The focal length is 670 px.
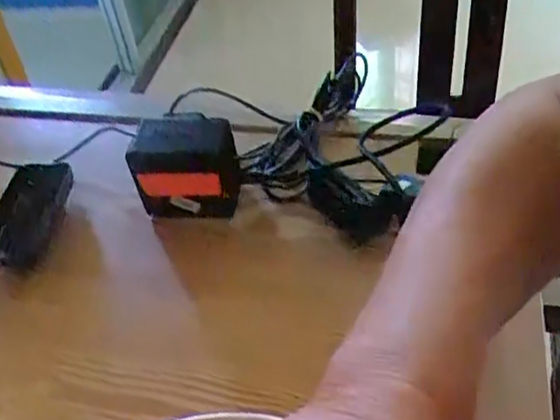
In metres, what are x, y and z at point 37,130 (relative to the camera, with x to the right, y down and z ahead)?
(-0.256, -0.084, 0.706)

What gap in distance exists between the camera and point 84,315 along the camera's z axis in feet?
1.66

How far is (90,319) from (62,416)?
0.08 m

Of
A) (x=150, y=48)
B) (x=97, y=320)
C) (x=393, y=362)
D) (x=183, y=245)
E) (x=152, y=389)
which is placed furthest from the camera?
(x=150, y=48)

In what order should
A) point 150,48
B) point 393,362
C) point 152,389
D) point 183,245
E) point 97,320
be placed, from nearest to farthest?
1. point 393,362
2. point 152,389
3. point 97,320
4. point 183,245
5. point 150,48

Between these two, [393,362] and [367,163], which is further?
[367,163]

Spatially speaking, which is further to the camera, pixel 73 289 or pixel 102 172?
pixel 102 172

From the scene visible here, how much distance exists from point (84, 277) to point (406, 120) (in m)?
0.32

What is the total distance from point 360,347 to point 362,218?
270mm

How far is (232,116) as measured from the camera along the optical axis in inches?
25.53

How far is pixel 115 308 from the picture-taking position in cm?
51.9

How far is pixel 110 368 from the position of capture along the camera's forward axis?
1.551ft

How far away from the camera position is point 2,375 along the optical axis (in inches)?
18.63

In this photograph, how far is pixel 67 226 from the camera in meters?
0.57

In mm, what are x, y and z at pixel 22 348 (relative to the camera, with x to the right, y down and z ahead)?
(-188, 101, 488)

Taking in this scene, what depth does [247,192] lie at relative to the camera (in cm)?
55.5

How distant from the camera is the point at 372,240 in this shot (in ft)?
1.70

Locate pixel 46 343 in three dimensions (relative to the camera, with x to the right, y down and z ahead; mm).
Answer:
(-171, 98, 490)

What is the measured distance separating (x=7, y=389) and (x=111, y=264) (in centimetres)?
12.6

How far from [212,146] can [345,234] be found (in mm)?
126

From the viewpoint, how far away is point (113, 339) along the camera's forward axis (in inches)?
19.36

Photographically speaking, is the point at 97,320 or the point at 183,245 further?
the point at 183,245

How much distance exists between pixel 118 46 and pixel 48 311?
1997 mm
